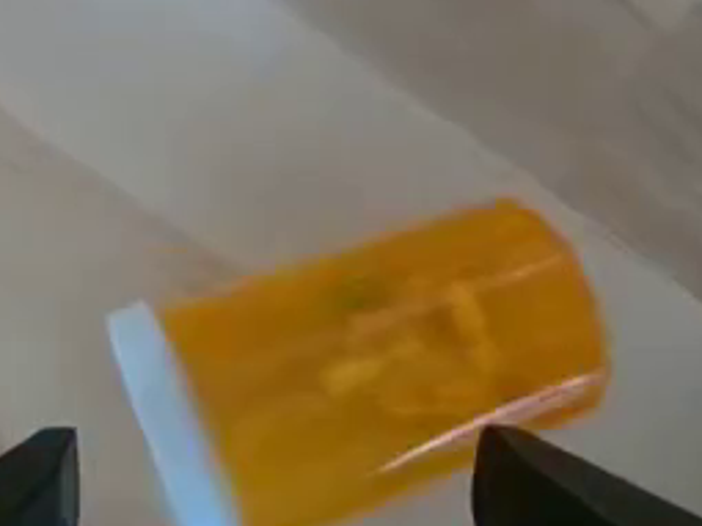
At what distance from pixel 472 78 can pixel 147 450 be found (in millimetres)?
91

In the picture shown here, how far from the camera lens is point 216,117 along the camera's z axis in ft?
0.532

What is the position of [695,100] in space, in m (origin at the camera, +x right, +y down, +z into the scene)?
(0.061, -0.029, 0.177)

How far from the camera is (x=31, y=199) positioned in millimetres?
157

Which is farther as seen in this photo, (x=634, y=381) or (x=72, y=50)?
(x=634, y=381)

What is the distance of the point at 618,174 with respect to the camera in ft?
0.575

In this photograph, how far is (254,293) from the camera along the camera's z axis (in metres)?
0.154

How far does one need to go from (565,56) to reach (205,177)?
69 mm

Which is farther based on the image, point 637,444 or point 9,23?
point 637,444

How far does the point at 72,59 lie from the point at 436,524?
0.110m

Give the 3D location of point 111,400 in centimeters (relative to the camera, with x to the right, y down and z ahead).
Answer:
(-4.5, 2.6, 16.1)

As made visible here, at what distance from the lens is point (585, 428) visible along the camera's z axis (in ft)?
0.580

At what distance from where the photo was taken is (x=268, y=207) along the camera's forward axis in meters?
0.165

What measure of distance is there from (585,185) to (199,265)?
0.237ft

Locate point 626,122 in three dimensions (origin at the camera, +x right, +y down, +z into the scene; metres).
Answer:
(0.049, -0.025, 0.175)

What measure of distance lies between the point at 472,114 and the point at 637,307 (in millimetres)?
48

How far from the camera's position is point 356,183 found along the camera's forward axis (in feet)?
0.548

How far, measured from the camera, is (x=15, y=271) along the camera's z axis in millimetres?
157

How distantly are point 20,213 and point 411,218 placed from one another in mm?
72

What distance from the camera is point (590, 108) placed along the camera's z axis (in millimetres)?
174

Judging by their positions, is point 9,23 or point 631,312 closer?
point 9,23
